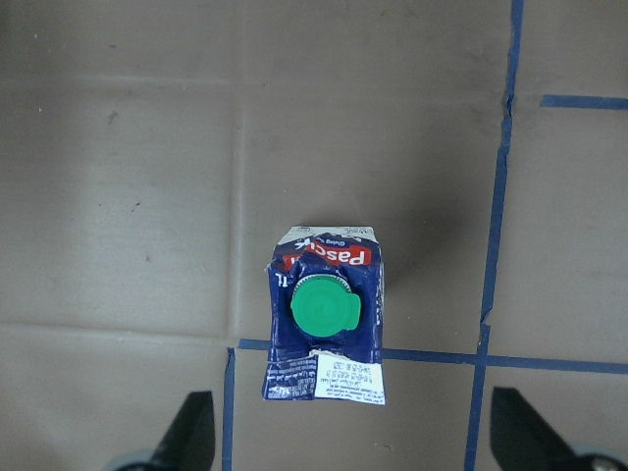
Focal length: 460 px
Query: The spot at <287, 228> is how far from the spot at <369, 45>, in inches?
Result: About 6.9 inches.
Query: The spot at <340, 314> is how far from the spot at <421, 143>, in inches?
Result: About 8.9 inches.
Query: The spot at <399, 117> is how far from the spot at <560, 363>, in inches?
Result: About 10.8 inches.
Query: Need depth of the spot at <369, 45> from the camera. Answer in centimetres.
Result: Its depth is about 39.6 centimetres.
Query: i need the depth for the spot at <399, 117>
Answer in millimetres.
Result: I'd say 402 millimetres.
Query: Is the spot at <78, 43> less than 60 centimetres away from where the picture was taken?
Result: yes
